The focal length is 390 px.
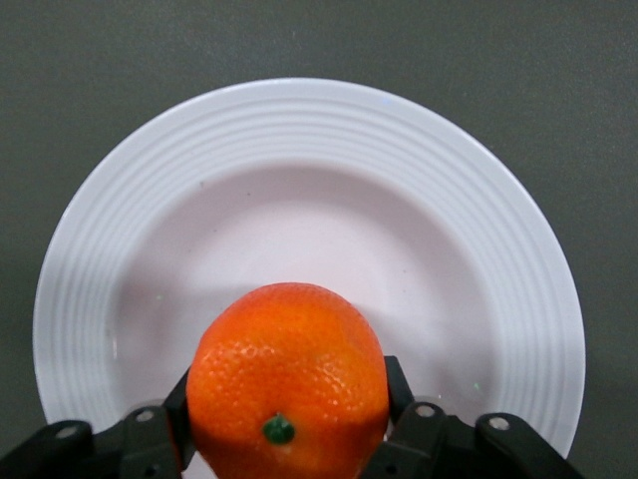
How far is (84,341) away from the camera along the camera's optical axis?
16.0 centimetres

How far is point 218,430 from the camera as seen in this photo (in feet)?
0.356

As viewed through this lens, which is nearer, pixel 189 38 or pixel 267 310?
pixel 267 310

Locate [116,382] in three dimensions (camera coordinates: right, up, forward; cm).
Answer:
(-8.9, -6.0, 16.5)

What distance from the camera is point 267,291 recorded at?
131 millimetres

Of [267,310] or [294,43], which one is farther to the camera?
[294,43]

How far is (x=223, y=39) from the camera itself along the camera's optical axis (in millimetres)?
171

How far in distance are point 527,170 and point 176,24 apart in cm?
16.8

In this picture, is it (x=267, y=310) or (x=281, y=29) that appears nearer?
(x=267, y=310)

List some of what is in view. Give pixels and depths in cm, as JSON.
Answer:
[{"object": "orange", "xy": [287, 378], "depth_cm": 11.0}, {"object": "plate", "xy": [119, 220], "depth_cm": 15.7}]

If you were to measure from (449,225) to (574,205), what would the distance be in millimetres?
60

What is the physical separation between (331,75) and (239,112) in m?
0.047

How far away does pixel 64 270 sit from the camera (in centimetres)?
15.6

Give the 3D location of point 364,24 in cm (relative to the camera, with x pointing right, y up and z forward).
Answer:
(1.8, 9.4, 16.4)

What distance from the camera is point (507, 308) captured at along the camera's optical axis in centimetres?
15.1

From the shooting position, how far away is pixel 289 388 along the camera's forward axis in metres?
0.110

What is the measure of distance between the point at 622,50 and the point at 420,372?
6.21 inches

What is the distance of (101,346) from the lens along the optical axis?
0.531 feet
